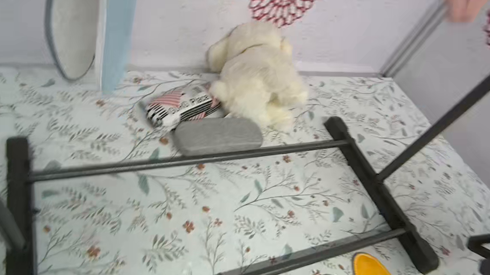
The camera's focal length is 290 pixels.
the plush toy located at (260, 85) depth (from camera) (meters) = 0.511
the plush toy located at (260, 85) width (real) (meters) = 0.166
